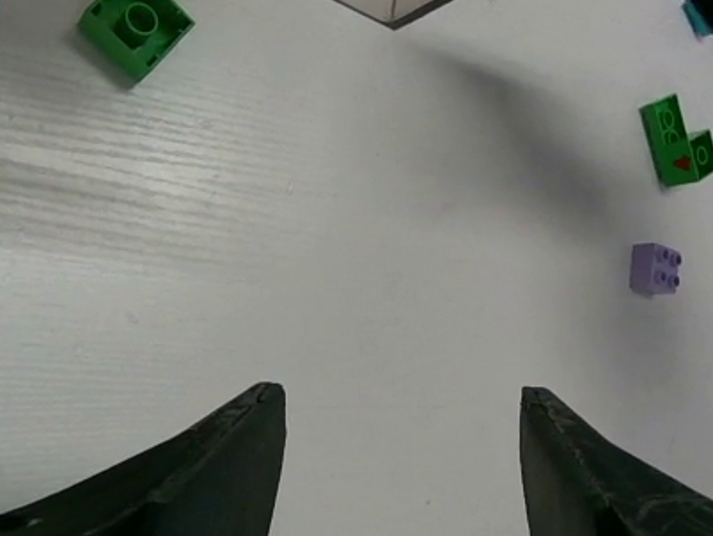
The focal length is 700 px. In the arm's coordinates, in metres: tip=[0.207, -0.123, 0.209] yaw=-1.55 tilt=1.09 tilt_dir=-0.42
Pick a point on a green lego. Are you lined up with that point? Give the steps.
Green lego: pixel (137, 23)
Where the gripper would land if lowered straight down: (127, 376)
Gap right in the image ≈ -0.005 m
Gap up in the image ≈ 0.149 m
Image right, in the arm's axes = (cos(yaw), sin(yaw)) = (cos(-1.55), sin(-1.55)) = (0.021, -1.000)
Image up, in the arm's axes = (-sin(yaw), cos(yaw)) = (1.000, 0.021)
Move = gap right * image right + gap up * image up = -0.005 * (0.021, -1.000) + 0.149 * (1.000, 0.021) = (0.149, 0.008) m
Target = tip + move = (0.207, -0.123) + (0.149, 0.008) = (0.356, -0.115) m
Distance to move = sqrt(0.149^2 + 0.008^2) = 0.149 m
Lined up (within 0.02 m)? 0.149 >= 0.02, so no
